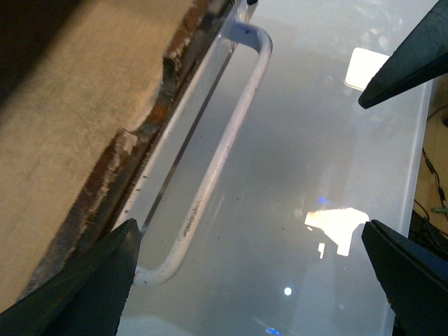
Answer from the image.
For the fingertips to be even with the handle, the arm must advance 0.123 metres.
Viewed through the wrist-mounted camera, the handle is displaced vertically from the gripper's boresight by 0.054 metres up.
